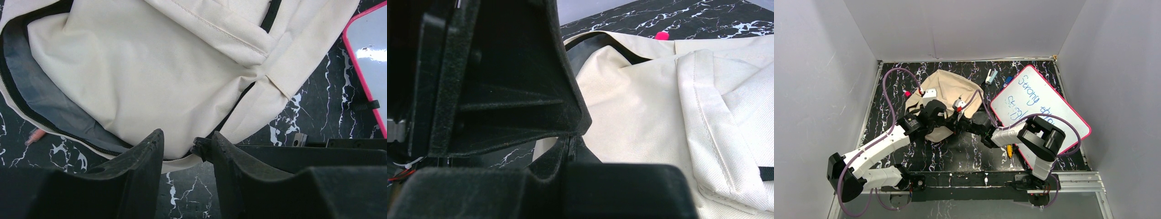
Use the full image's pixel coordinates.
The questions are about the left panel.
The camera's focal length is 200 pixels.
For the fingers to line up with the student bag @ (137, 68), the hand should shift 2.5 inches left.
Moving straight along its axis, the tool tip reaches the level of the student bag @ (137, 68) after 4.6 inches.
